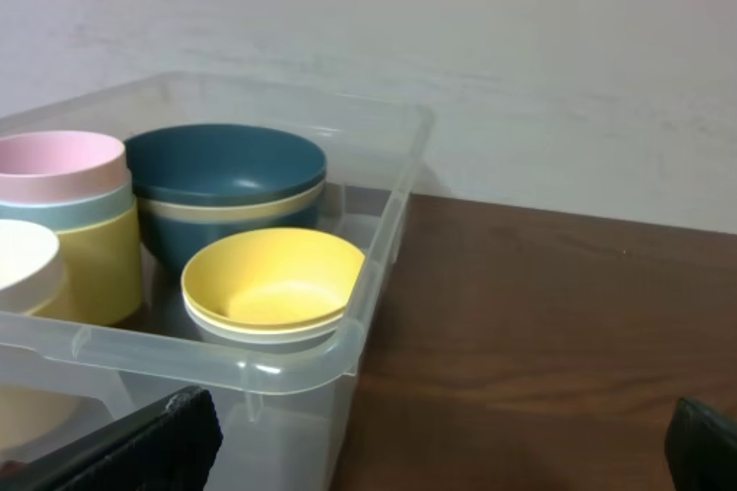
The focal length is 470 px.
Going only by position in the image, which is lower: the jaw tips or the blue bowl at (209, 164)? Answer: The jaw tips.
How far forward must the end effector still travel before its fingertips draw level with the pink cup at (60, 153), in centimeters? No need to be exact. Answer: 22 cm.
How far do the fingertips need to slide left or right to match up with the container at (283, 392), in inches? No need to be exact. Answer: Left 2 in.
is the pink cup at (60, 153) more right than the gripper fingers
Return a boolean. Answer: False
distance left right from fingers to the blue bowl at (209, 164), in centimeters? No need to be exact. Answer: Left 22 cm.
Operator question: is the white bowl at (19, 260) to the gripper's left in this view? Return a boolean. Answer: True
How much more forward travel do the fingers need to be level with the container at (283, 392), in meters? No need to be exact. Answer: 0.06 m.
